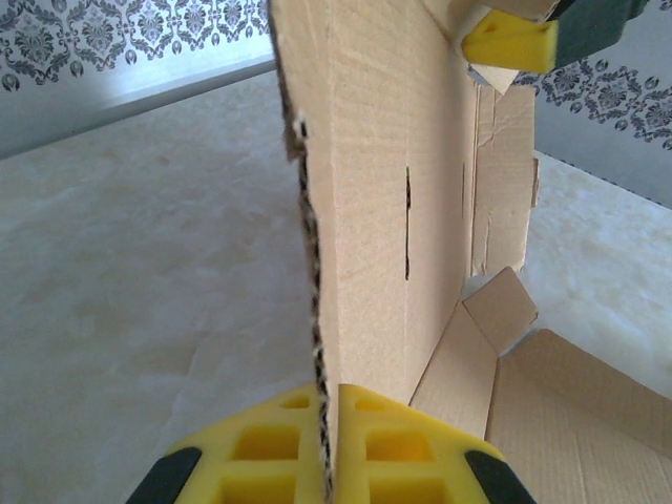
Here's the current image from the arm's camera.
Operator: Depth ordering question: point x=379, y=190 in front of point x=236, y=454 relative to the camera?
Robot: nope
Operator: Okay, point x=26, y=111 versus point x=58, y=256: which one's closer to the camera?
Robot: point x=58, y=256
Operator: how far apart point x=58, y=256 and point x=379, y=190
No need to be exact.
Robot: 263 mm
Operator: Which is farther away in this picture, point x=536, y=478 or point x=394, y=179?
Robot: point x=536, y=478
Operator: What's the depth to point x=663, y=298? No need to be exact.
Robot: 364 mm
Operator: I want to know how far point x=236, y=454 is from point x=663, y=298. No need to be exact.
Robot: 432 mm
